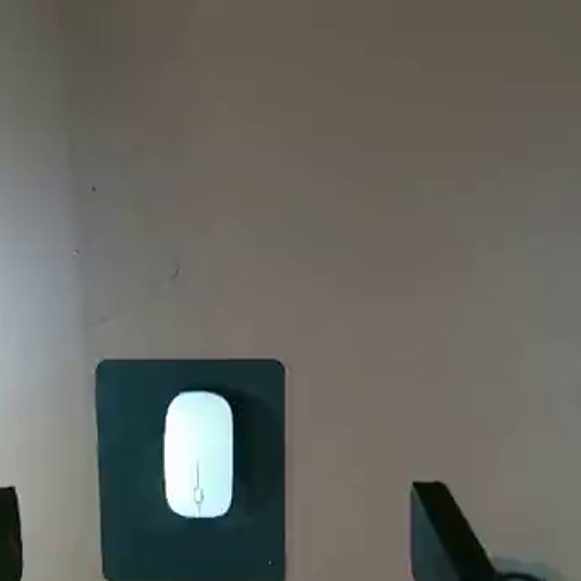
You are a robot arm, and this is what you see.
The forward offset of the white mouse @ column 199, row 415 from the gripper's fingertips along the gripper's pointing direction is 39 cm.
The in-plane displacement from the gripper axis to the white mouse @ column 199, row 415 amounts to 4 cm to the left and 13 cm down.
